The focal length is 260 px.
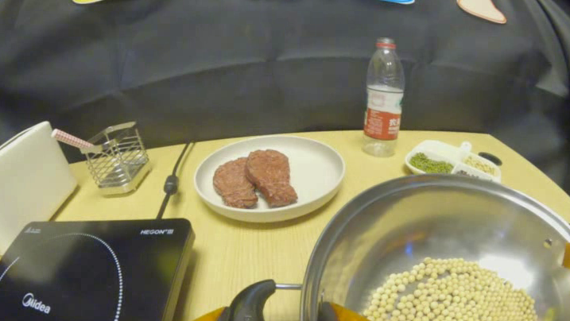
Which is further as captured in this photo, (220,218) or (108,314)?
(220,218)

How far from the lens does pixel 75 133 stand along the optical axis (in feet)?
1.563

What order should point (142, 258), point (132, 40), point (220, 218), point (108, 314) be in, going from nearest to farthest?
point (108, 314), point (142, 258), point (220, 218), point (132, 40)

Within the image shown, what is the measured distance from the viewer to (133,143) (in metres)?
0.411

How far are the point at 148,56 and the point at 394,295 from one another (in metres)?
0.596

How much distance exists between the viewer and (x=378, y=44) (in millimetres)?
355

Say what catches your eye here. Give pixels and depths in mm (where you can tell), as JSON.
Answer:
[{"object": "black induction cooktop", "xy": [73, 291], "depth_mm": 133}, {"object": "cable", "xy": [170, 183]}, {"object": "wire basket", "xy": [117, 157]}, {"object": "plate", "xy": [312, 164], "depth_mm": 396}, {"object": "water bottle", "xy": [383, 100]}, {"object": "white box", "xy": [14, 183]}]

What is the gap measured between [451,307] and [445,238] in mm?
84

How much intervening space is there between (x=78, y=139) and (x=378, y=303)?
0.476 meters

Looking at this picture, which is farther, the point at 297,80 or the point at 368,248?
the point at 297,80

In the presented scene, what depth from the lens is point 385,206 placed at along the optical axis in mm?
199

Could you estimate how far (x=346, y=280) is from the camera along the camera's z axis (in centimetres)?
17.3

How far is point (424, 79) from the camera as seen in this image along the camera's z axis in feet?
1.566

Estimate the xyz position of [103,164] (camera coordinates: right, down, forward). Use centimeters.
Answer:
(-32.6, -0.6, 37.6)

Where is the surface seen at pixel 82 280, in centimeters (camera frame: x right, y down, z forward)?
(-18.1, 11.2, 14.6)

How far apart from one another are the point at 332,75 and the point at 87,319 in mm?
553

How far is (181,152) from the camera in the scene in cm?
47.7

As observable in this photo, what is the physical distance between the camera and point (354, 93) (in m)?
0.502
